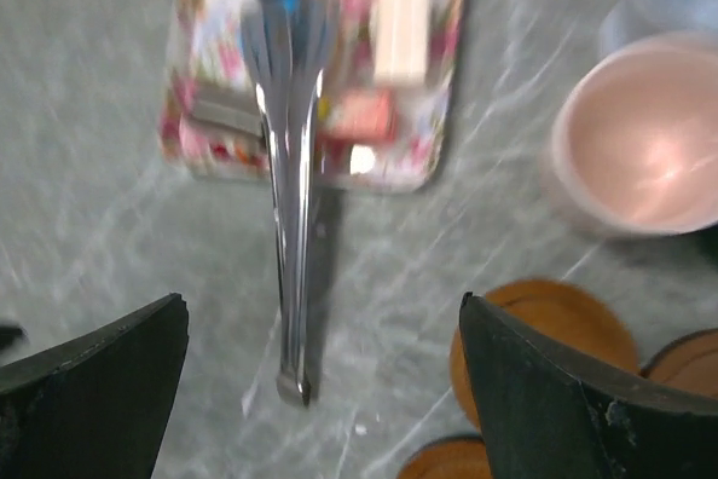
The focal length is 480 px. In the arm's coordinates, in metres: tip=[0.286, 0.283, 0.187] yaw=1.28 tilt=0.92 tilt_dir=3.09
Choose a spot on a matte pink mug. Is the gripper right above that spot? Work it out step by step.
Matte pink mug: pixel (640, 139)
Going straight down, the gripper lands at: (416, 275)
Error right in the picture ≈ 0.131 m
Error up in the picture ≈ 0.081 m
Picture right, in the arm's axes = (cos(yaw), sin(yaw)) = (cos(1.28), sin(1.28)) = (0.287, 0.958)
Picture up, in the arm's axes = (-sin(yaw), cos(yaw)) = (-0.958, 0.287)
Move = error right × picture right + error up × picture up = 0.131 × (0.287, 0.958) + 0.081 × (-0.958, 0.287) = (-0.040, 0.149) m
Target = tip + move = (0.286, 0.283) + (-0.040, 0.149) = (0.246, 0.432) m
Length of the move = √((-0.040)² + 0.149²) = 0.154 m
Lined up (within 0.02 m)? 0.154 ≥ 0.02, so no
